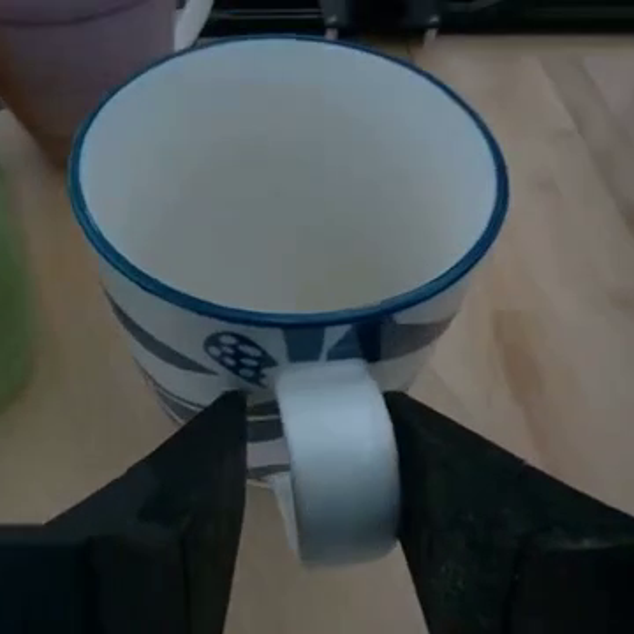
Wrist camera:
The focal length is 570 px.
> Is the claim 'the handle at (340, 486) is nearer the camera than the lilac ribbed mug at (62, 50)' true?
Yes.
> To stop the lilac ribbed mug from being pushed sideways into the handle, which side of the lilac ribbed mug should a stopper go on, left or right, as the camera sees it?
Right.
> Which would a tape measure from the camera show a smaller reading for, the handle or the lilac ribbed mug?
The handle.
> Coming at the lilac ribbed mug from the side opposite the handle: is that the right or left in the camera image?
Left.
